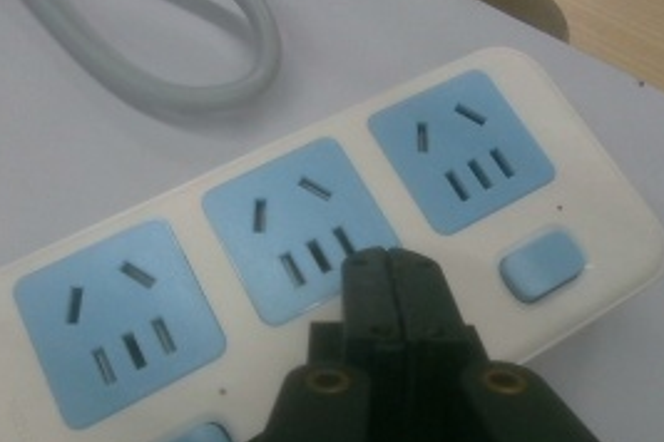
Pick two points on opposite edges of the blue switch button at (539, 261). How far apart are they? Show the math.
Physical size ≈ 1.2 cm
Opposite edges: (527, 241), (557, 290)
Apparent size = √((557 - 527)² + (290 - 241)²) = 57 px
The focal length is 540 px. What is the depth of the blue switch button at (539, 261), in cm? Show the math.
Distance = focal length · physical size / apparent size = 540 · 1.2 / 57 = 11.4 cm
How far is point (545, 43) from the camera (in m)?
0.174
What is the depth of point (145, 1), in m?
0.169
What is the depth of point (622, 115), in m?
0.167
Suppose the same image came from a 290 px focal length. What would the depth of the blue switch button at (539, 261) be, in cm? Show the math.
Distance = focal length · physical size / apparent size = 290 · 1.2 / 57 = 6.1 cm
